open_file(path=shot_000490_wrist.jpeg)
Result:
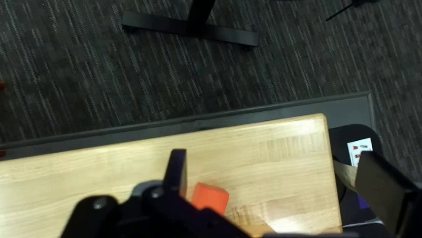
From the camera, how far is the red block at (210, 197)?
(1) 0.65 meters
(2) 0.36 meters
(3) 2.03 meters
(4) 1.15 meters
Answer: 2
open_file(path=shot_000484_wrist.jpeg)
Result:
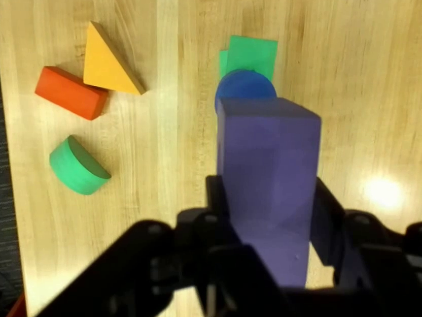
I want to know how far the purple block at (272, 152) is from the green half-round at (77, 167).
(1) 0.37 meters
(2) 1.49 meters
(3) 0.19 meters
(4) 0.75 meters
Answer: 1
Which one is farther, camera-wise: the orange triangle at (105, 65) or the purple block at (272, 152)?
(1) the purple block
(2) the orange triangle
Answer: 2
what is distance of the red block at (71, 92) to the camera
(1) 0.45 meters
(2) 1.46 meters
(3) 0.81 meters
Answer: 1
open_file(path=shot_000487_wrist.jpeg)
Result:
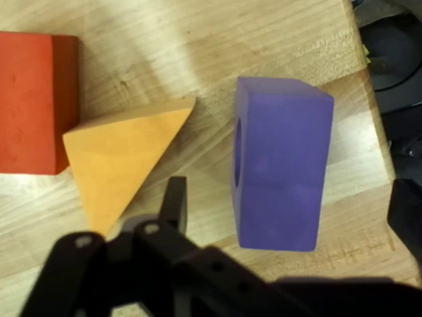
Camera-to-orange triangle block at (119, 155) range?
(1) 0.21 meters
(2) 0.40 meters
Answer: 1
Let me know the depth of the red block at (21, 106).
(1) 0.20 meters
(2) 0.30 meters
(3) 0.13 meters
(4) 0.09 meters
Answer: 1
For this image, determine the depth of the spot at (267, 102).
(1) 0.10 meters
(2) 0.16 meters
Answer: 2
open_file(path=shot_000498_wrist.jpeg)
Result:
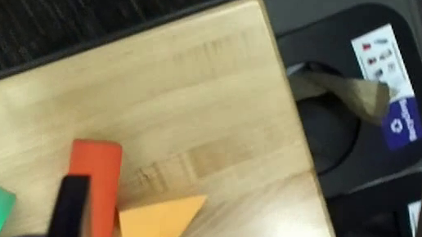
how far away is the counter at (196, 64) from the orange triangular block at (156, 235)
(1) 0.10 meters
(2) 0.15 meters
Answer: 2
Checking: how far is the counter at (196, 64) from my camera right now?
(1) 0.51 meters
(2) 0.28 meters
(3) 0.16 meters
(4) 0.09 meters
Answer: 1
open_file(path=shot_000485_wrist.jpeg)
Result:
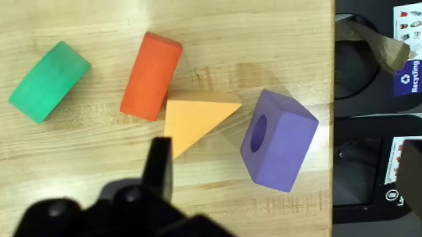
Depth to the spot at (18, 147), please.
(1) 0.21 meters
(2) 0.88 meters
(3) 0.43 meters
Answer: 3
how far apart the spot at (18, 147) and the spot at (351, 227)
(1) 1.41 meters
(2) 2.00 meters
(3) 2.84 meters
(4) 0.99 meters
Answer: 1
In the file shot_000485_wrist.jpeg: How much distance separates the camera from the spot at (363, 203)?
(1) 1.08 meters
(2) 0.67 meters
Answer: 1
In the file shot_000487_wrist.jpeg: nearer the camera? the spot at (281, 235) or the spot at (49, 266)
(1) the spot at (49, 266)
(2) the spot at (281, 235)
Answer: 1
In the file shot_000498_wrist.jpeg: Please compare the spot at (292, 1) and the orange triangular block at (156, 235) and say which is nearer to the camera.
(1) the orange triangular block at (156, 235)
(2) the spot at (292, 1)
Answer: 1
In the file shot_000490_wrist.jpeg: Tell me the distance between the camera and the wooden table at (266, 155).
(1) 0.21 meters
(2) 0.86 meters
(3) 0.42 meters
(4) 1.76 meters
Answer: 3
